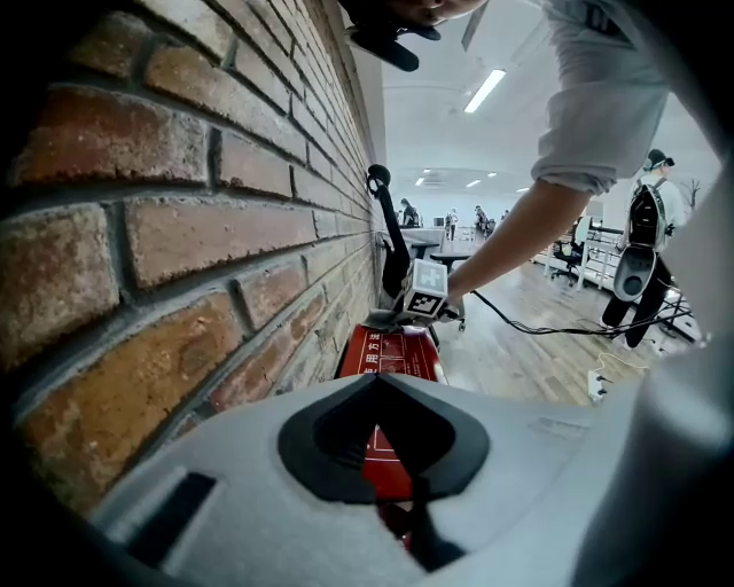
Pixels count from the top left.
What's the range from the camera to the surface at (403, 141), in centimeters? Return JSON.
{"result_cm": 303.6}

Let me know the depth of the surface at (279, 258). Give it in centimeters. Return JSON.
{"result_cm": 17.4}

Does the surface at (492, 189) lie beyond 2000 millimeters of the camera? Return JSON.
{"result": true}

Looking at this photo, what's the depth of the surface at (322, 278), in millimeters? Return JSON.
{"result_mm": 300}

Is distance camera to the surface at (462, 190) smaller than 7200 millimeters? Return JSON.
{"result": true}

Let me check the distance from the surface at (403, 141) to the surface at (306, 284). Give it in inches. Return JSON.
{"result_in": 170.4}

